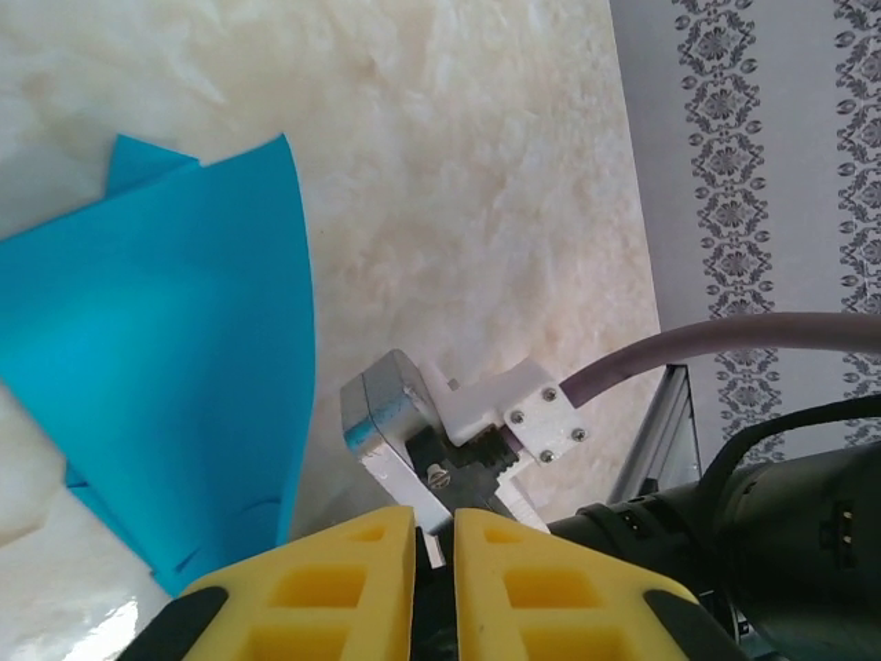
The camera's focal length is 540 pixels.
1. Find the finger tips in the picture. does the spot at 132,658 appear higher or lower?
lower
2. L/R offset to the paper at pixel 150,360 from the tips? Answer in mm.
left 83 mm
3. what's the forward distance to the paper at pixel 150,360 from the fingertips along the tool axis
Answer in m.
0.067 m
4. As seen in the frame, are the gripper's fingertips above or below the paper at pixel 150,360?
below
